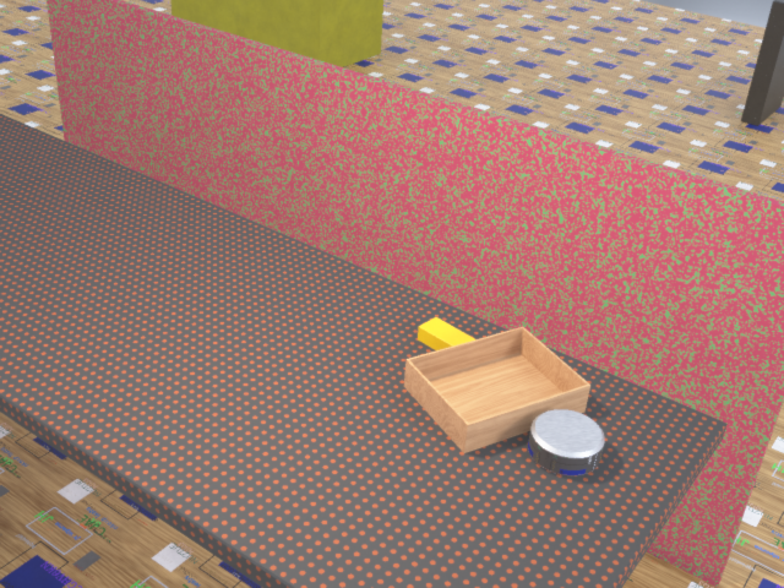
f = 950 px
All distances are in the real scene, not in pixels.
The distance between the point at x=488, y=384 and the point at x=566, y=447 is 0.174 m.
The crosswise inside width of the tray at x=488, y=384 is 0.135 m.
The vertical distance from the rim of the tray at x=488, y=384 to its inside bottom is 0.039 m.
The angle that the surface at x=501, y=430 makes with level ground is 90°.
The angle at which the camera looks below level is 32°.
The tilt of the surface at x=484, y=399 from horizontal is 0°.
